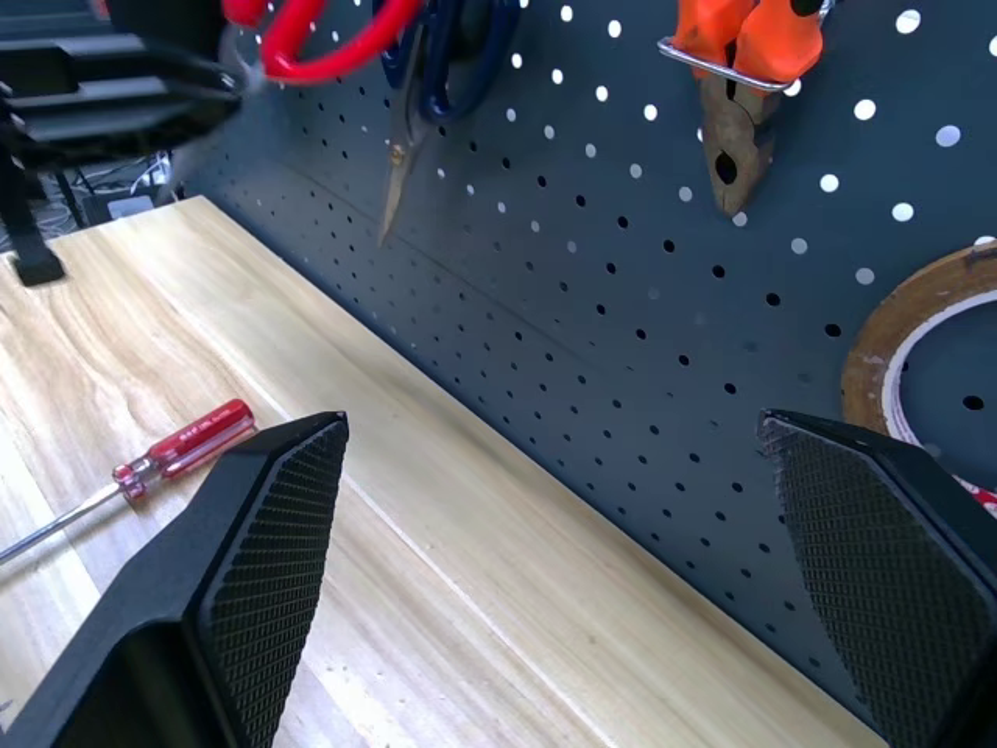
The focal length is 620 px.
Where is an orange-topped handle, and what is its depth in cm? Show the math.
Pixel: (781, 42)
Endpoints: (737, 41), (821, 41)
Apparent size = 821 - 737 = 84 px
True size: about 2.6 cm
Distance from the camera = focal length * true size / apparent size = 620 * 2.6 / 84 = 19.2 cm
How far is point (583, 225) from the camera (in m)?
0.296
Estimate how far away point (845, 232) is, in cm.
21.2
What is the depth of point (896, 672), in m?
0.071
